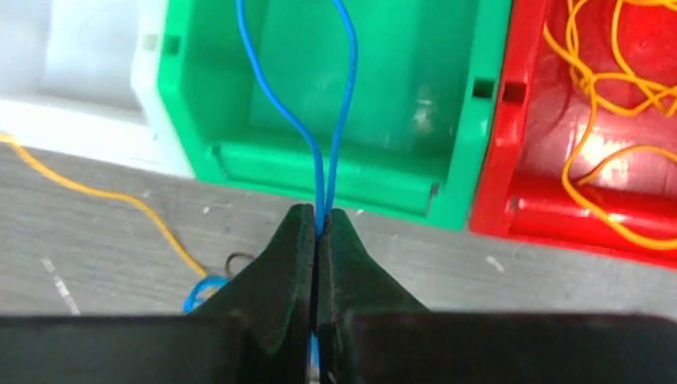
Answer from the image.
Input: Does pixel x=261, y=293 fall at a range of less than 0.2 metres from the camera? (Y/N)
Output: Y.
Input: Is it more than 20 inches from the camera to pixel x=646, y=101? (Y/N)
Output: N.
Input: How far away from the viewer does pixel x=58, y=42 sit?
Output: About 304 millimetres.
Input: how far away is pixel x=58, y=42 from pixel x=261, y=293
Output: About 273 millimetres.
